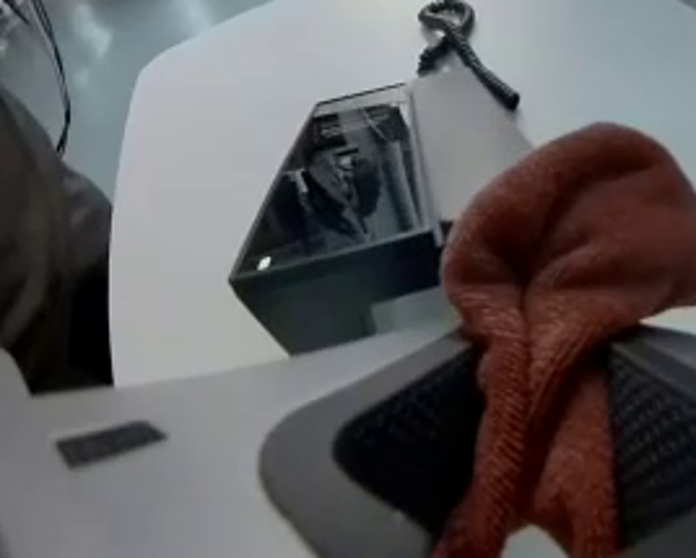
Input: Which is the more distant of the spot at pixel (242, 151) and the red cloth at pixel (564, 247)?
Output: spot at pixel (242, 151)
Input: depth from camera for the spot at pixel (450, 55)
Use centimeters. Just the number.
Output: 29.3
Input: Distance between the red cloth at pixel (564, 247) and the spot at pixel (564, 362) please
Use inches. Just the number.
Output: 1.1
